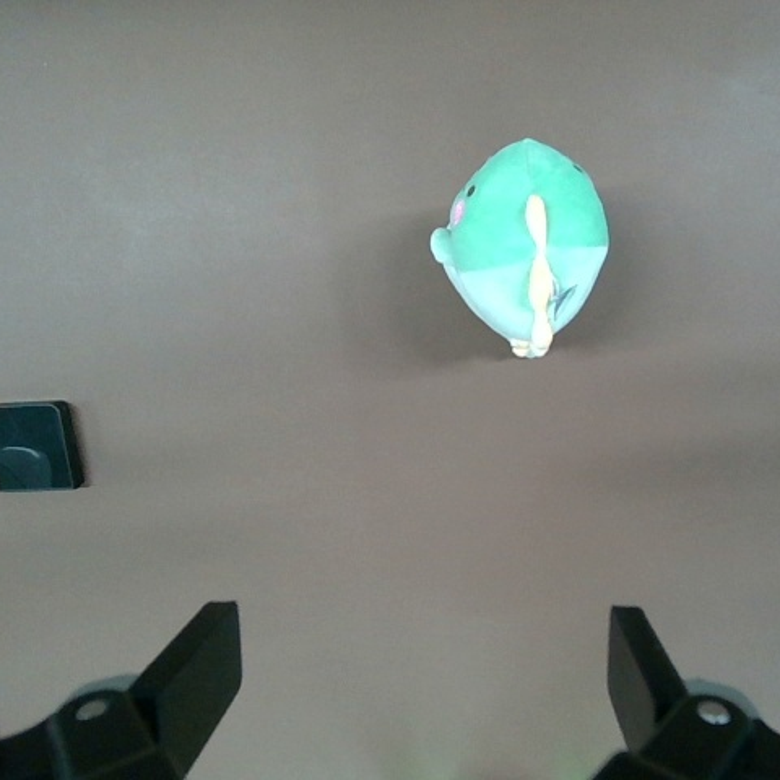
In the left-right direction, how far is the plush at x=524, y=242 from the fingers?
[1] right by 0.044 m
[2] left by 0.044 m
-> [1]
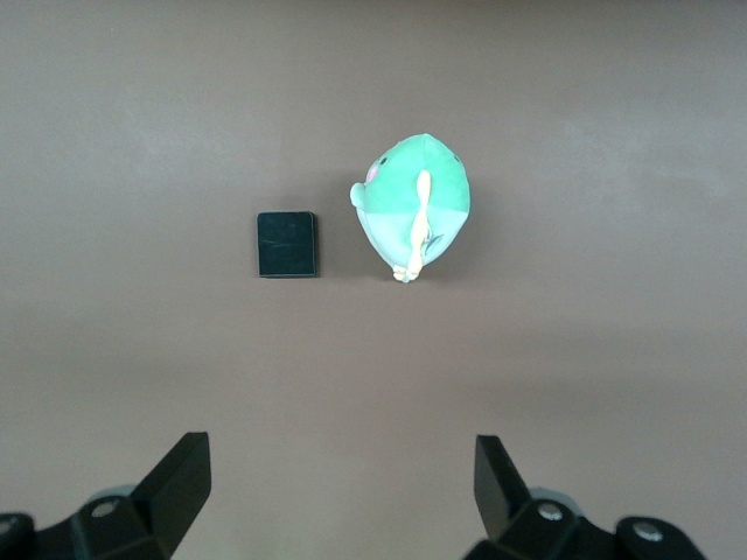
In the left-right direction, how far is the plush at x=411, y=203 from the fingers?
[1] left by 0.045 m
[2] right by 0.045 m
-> [2]
